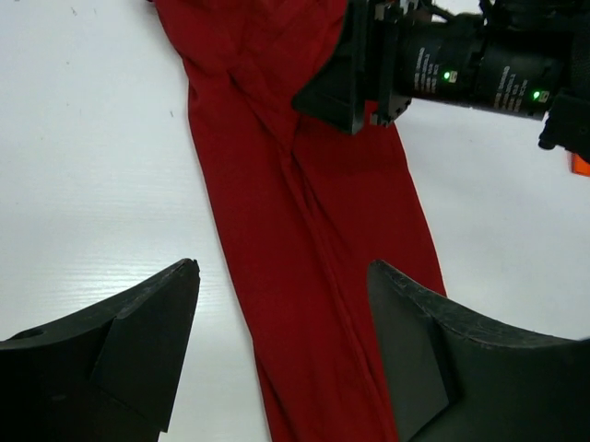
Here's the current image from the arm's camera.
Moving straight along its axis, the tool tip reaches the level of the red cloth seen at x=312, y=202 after 0.172 m.
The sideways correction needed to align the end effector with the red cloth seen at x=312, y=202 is 0.021 m right.
